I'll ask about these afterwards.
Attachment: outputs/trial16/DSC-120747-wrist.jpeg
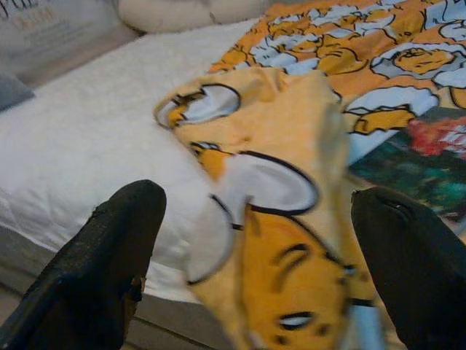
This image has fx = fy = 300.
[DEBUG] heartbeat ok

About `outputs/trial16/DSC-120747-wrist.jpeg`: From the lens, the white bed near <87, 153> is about 632 mm away.
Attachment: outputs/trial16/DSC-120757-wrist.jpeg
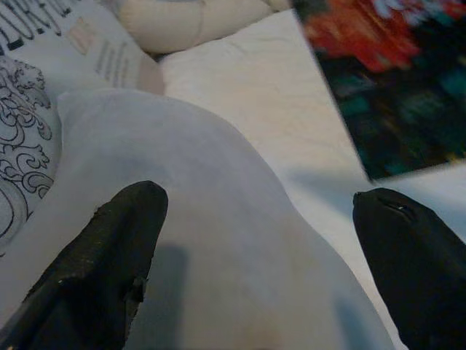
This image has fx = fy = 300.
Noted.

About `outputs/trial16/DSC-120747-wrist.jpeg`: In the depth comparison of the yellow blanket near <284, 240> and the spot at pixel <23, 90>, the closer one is the yellow blanket near <284, 240>.
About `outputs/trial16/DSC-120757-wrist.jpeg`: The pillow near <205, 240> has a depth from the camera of 144 mm.
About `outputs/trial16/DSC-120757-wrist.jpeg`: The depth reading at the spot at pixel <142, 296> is 80 mm.
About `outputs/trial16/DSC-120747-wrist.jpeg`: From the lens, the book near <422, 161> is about 372 mm away.
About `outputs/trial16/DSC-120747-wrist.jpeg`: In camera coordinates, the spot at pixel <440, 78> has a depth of 524 mm.
